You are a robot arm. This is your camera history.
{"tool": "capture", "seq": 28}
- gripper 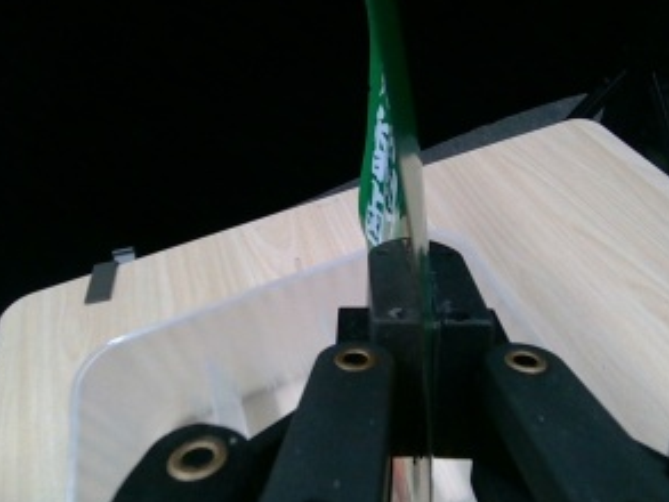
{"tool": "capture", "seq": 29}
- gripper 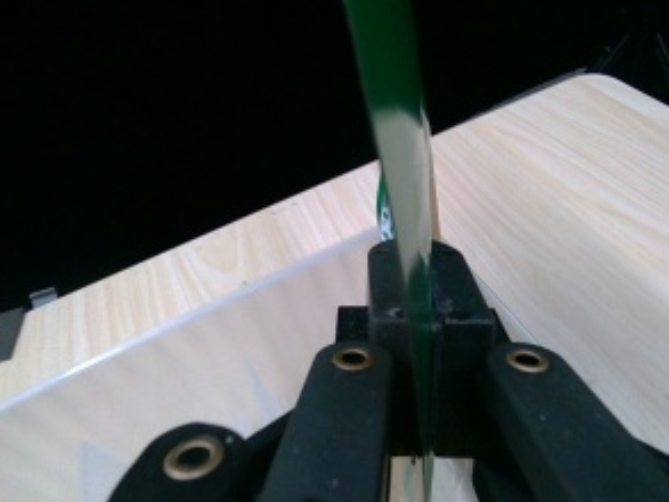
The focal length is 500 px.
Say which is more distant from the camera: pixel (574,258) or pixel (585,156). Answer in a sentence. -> It would be pixel (585,156).
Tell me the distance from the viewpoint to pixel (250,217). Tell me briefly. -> Around 39.0 centimeters.
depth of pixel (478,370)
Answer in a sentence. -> Pixel (478,370) sits about 7.3 centimeters away.
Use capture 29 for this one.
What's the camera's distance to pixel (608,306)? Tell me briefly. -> Roughly 26.9 centimeters.
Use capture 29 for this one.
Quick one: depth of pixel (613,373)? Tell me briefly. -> Approximately 24.4 centimeters.
